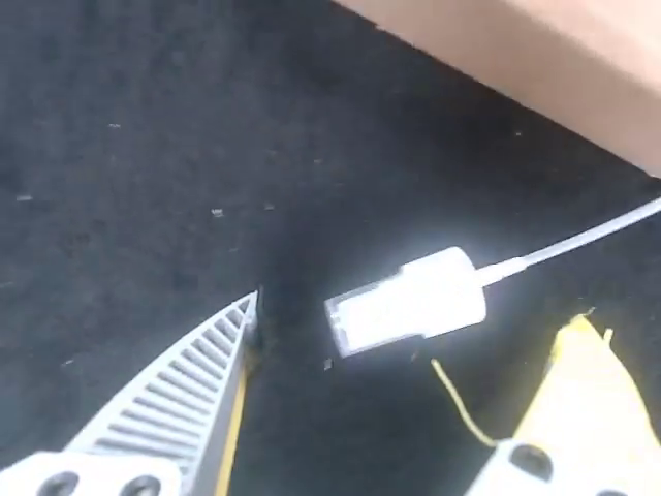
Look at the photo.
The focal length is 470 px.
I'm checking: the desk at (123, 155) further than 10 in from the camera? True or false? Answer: false
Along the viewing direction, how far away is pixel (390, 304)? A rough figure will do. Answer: 5 in
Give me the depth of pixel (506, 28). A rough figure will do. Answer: 4 in
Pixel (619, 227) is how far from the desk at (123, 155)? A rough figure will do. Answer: 6 in
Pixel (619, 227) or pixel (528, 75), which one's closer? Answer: pixel (528, 75)
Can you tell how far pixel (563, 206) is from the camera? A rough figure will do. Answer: 6 in
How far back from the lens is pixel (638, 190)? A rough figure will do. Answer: 6 in
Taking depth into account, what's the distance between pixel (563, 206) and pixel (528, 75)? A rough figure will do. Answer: 2 in
